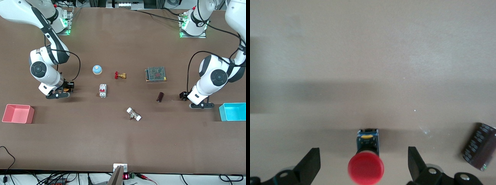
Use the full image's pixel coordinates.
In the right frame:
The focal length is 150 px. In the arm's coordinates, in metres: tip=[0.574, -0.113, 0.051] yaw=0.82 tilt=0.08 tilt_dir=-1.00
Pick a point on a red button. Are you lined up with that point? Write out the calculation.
Red button: pixel (366, 168)
Spot straight below the gripper: (367, 136)
Error right in the image: about 0.001 m
Error up in the image: about -0.018 m
Image right, in the arm's axes = (cos(yaw), sin(yaw)) = (cos(0.82), sin(0.82)) = (0.682, 0.731)
Image up, in the arm's axes = (-sin(yaw), cos(yaw)) = (-0.731, 0.682)
Move = error right * image right + error up * image up = 0.001 * (0.682, 0.731) + (-0.018) * (-0.731, 0.682) = (0.014, -0.012) m
Goal = tip + move = (0.574, -0.113) + (0.014, -0.012) = (0.588, -0.125) m
Length of the move = sqrt(0.014^2 + (-0.012)^2) = 0.018 m
Lined up (within 0.02 m)? 0.018 < 0.02, so yes
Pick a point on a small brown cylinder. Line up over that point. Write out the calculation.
Small brown cylinder: pixel (480, 147)
Spot straight below the gripper: (367, 136)
Error right in the image: about 0.163 m
Error up in the image: about -0.025 m
Image right, in the arm's axes = (cos(yaw), sin(yaw)) = (cos(0.82), sin(0.82)) = (0.682, 0.731)
Image up, in the arm's axes = (-sin(yaw), cos(yaw)) = (-0.731, 0.682)
Move = error right * image right + error up * image up = 0.163 * (0.682, 0.731) + (-0.025) * (-0.731, 0.682) = (0.129, 0.102) m
Goal = tip + move = (0.574, -0.113) + (0.129, 0.102) = (0.703, -0.011) m
Length of the move = sqrt(0.129^2 + 0.102^2) = 0.164 m
Lined up to begin with (within 0.02 m)? 0.164 >= 0.02, so no
